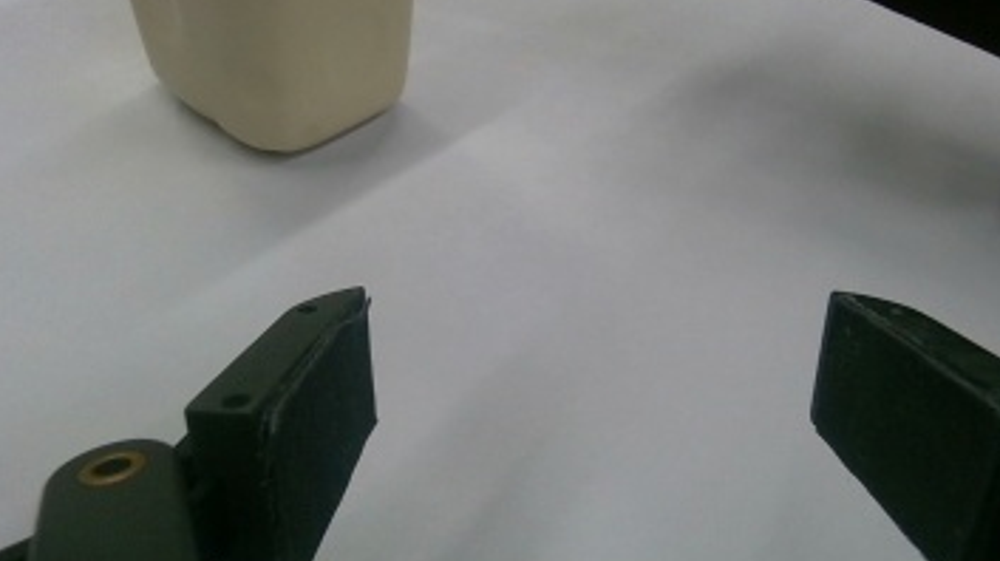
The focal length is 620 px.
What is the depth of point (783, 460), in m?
0.202
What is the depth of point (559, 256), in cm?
23.9
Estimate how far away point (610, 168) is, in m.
0.281
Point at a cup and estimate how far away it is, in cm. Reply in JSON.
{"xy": [273, 52], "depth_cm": 20.0}
